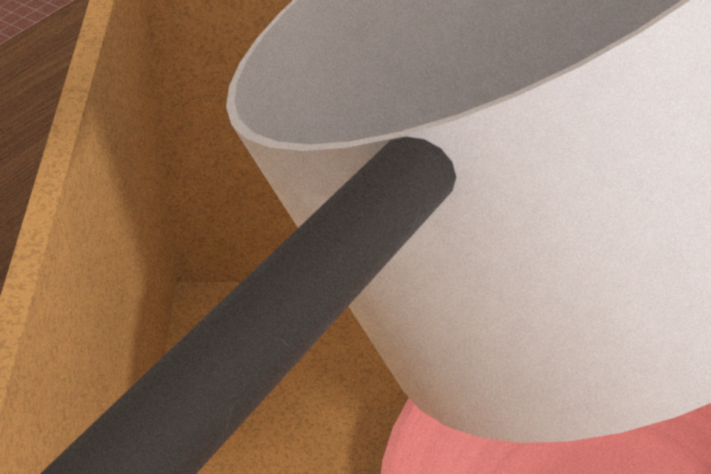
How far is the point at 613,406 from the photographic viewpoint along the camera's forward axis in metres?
0.425

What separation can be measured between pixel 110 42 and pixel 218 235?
0.645 feet

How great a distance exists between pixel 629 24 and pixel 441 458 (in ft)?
0.609

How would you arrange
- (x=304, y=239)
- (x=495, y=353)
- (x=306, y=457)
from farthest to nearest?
(x=306, y=457), (x=495, y=353), (x=304, y=239)

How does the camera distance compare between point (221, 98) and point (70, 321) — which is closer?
point (70, 321)

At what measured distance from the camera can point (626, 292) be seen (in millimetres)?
402

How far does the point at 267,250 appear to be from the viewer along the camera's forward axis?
775 millimetres

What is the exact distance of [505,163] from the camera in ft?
1.257

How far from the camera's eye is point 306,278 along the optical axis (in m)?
0.327

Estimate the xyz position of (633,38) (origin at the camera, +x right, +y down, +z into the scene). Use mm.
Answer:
(70, -50, 368)

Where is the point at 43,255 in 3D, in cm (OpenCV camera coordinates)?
(-10.1, 0.6, 47.4)

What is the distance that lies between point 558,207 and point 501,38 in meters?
0.193

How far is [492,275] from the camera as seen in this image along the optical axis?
407 millimetres

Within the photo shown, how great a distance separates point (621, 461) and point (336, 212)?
20.9 centimetres

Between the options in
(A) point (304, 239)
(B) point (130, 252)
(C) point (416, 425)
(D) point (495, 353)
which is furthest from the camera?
(B) point (130, 252)

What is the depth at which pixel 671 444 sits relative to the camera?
0.514 meters

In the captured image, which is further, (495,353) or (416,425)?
(416,425)

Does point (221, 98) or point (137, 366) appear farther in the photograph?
point (221, 98)

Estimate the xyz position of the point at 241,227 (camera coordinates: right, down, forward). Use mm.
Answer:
(-60, -5, 765)

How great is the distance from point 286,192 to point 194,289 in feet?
1.156

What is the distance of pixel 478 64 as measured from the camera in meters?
0.571

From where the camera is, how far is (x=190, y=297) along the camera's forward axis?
78.1cm

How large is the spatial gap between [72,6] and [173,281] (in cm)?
31.7
